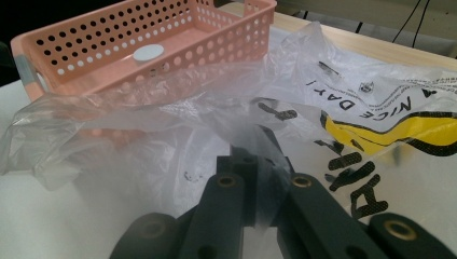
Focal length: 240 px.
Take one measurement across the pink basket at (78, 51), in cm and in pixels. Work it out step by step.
True size ≈ 30.1 cm
Edges: (17, 65), (273, 13)
Size in pixels = √((273 − 17)² + (65 − 13)²) = 261 px
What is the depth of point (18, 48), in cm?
28.3
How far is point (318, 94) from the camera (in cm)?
28.2
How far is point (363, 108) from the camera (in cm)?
26.0
